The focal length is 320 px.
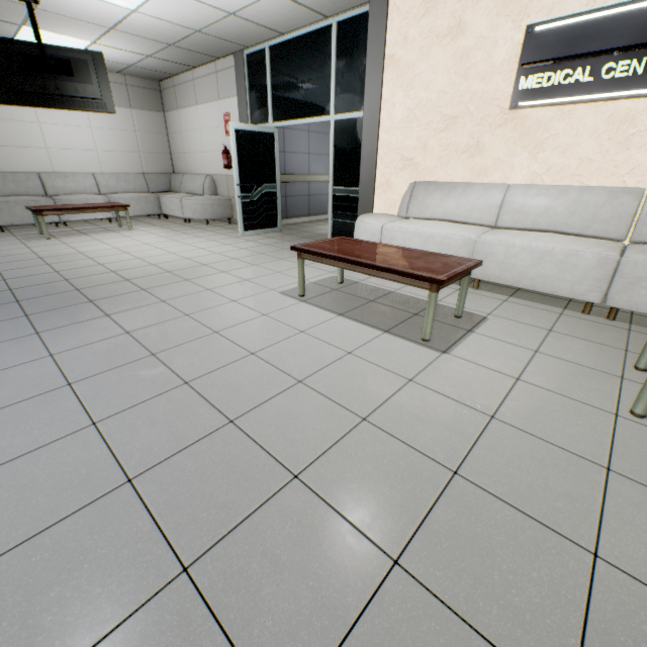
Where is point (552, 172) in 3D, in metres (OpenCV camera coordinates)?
(2.56, -1.69, 3.62)

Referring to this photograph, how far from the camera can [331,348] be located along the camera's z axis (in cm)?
245

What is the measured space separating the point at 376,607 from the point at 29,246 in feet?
23.5

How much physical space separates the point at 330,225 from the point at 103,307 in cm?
409

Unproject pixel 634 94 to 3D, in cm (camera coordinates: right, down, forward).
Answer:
(289, -213, 300)

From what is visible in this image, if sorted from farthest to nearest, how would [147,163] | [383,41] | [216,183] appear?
[147,163]
[216,183]
[383,41]

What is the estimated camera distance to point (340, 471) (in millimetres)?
1438

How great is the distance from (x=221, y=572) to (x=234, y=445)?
558 mm

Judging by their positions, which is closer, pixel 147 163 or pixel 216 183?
pixel 216 183

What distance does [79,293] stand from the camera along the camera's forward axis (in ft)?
11.3

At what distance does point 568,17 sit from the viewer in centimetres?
314

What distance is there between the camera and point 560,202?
11.4ft

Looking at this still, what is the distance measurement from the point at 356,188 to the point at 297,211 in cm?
327

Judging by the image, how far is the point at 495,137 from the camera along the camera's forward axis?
3.88 metres

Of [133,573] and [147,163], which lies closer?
[133,573]

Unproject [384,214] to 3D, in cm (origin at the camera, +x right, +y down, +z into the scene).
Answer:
(90, -159, 474)

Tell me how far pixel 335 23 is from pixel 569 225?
445 cm

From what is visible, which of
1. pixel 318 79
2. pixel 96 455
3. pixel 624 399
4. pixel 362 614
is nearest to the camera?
pixel 362 614

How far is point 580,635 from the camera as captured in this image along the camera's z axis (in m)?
0.94

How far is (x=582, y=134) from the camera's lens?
11.0ft

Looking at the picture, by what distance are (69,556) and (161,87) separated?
425 inches

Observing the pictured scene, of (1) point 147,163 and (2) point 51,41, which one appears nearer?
(2) point 51,41

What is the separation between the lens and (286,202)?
8086 mm
